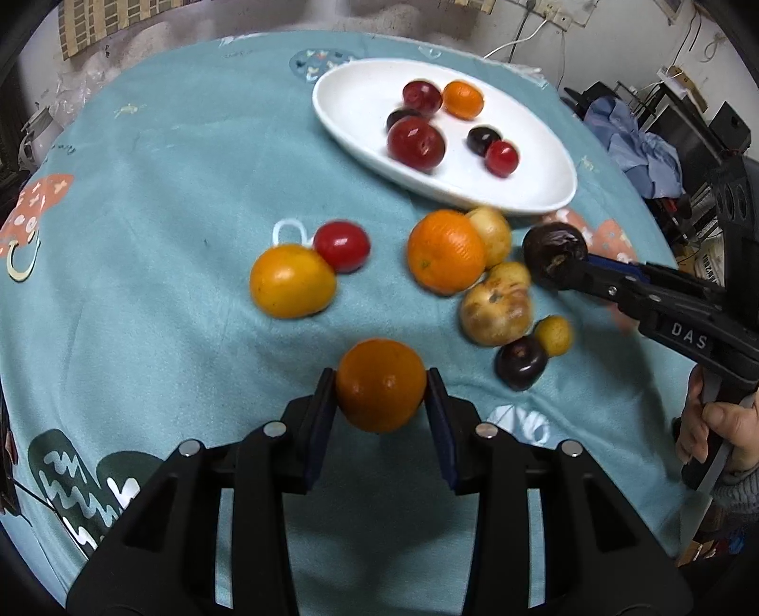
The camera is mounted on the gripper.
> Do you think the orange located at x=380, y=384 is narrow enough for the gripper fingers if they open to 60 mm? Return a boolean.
True
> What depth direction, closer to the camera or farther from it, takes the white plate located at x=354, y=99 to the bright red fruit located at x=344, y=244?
Closer
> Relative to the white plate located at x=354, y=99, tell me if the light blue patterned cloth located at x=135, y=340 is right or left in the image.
Left
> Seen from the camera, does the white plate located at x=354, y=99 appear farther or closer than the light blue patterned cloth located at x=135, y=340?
Farther
